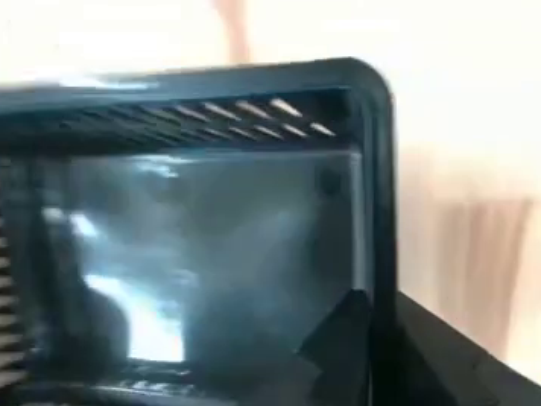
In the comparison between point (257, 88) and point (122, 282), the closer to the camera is point (257, 88).
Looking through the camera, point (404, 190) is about 21.3cm away.
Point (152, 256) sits 22.2cm from the camera.
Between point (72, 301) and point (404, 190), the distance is 15.9cm.
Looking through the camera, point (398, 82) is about 20.8cm away.
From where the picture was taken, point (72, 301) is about 23.4cm away.
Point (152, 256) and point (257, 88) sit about 13.8cm from each other.
